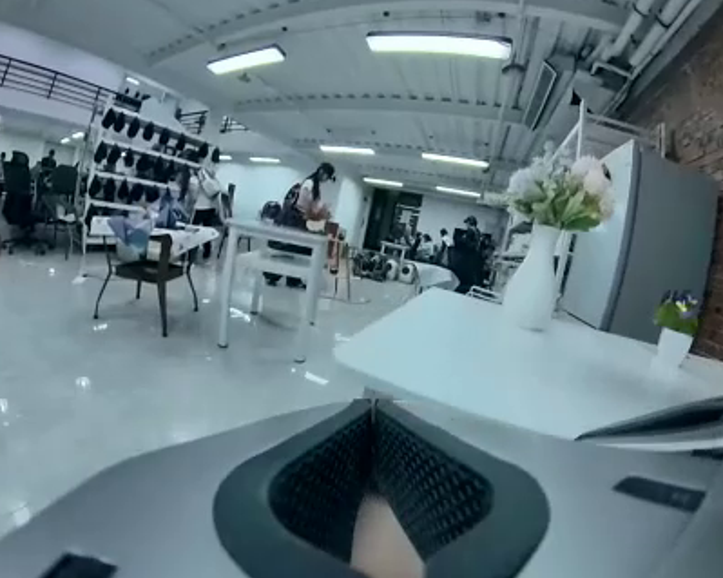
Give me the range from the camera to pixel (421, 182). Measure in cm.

419.1 cm

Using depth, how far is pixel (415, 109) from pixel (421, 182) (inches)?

47.2 in

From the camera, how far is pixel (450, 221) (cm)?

427.5 cm

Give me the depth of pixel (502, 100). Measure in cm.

268.4 cm

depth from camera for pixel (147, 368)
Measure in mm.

1222 mm

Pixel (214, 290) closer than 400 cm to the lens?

Yes

